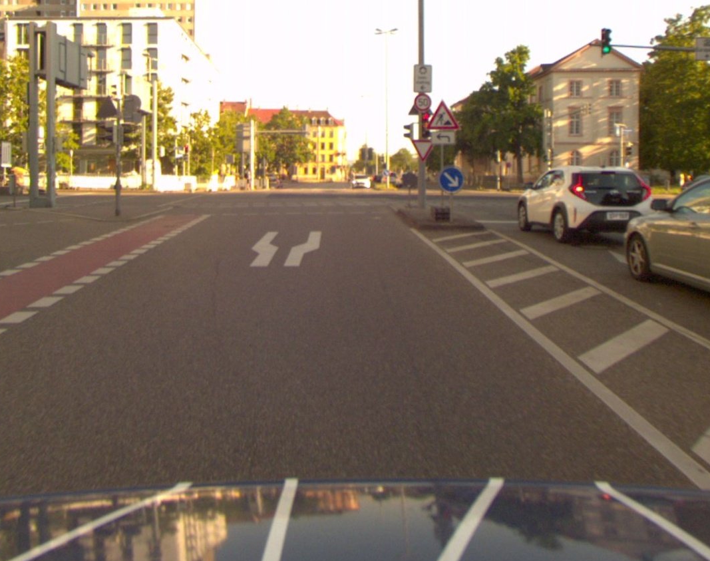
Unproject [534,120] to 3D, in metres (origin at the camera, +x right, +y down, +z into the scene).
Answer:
(19.22, -17.64, 66.54)

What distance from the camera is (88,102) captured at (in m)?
61.3

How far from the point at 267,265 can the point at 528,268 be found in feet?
13.5

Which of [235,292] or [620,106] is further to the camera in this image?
[620,106]

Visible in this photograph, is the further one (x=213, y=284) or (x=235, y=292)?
(x=213, y=284)

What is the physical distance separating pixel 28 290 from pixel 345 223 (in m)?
9.77

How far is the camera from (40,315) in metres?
6.76

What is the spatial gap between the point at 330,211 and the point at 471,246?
32.3ft

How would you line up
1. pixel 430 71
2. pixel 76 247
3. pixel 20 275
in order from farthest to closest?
pixel 430 71, pixel 76 247, pixel 20 275

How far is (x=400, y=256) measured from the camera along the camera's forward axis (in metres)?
10.9

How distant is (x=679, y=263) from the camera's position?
7200 millimetres

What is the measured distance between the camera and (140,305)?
7299 mm

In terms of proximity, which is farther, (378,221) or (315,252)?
(378,221)

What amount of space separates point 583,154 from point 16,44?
62616mm

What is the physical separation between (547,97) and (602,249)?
60.9 m

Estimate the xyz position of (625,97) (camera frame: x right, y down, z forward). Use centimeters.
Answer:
(2811, -1952, 6511)

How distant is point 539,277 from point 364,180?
2064 inches

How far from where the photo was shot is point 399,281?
872cm

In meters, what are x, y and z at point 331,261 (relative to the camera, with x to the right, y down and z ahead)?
(-0.47, -0.35, 10.49)

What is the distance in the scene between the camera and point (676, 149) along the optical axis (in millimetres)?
65108

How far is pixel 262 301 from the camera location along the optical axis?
24.7 ft

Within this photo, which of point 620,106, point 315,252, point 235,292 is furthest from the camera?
point 620,106

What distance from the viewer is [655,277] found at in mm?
7836
